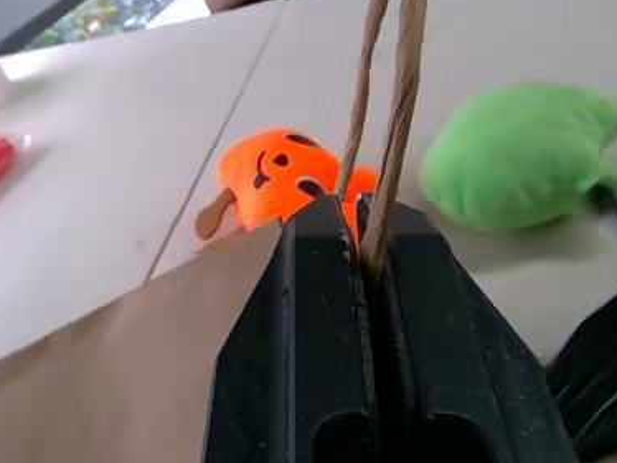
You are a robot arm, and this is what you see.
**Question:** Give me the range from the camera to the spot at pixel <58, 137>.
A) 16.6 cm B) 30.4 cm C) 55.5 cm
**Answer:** C

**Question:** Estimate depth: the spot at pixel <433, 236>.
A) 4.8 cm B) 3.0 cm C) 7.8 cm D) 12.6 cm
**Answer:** C

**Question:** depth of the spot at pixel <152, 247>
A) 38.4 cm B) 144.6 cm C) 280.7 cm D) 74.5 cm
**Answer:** A

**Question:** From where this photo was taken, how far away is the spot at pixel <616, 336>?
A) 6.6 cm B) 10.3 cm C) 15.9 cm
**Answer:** C

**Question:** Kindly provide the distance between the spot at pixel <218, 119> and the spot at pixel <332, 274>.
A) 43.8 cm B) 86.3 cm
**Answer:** A

